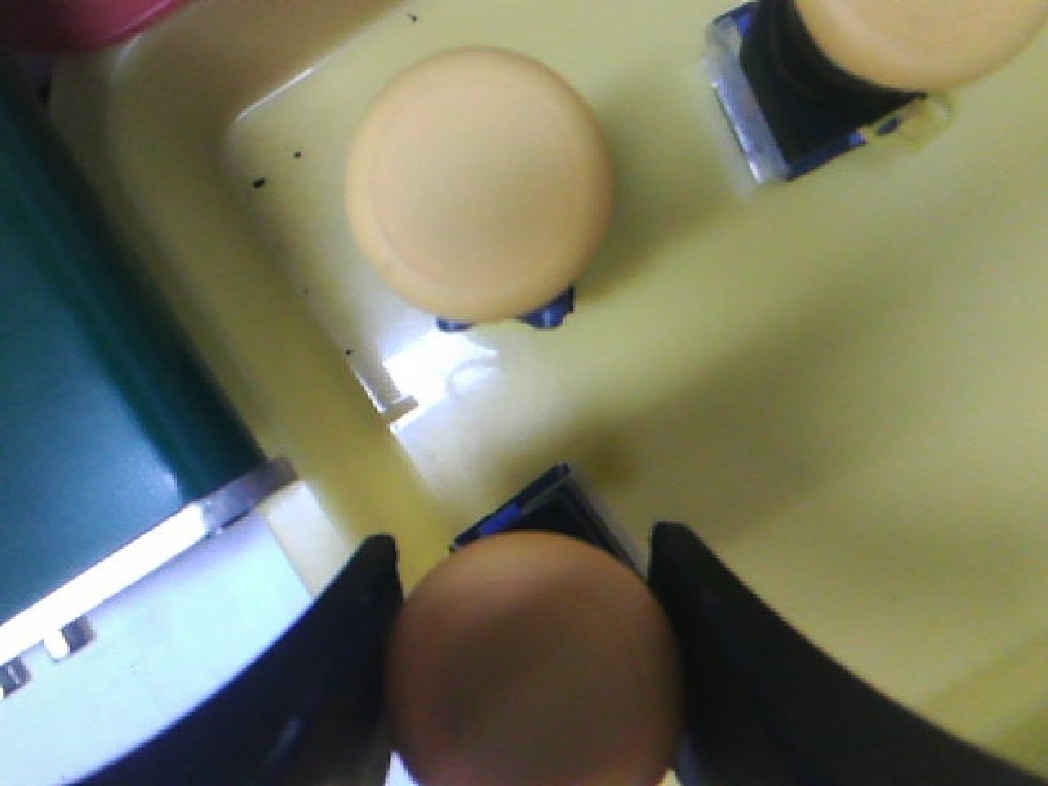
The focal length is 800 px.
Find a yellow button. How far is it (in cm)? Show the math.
Position in the image: (478, 176)
Endpoints: (384, 90), (574, 279)
Apparent size = √((574 − 384)² + (279 − 90)²) = 268 px
True size ≈ 3.8 cm
Distance = focal length × true size ÷ apparent size = 800 × 3.8 ÷ 268 = 11.3 cm
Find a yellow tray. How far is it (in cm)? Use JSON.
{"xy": [798, 369], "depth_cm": 18.7}
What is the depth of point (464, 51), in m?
0.12
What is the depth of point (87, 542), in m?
0.13
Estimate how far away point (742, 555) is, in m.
0.19
